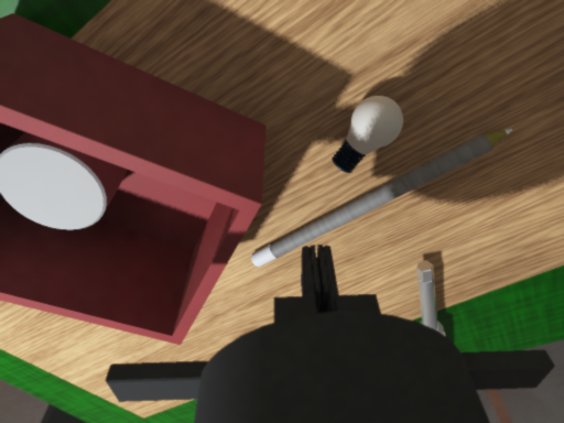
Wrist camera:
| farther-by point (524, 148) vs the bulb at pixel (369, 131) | 2.9 cm. |
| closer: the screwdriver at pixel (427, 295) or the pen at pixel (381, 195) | The pen. |
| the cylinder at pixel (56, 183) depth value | 15.6 cm. |
